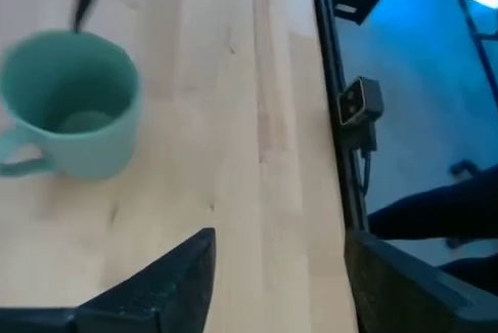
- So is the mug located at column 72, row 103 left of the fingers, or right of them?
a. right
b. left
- b. left
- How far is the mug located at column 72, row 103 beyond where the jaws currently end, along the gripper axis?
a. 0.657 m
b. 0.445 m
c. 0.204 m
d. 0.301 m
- c. 0.204 m
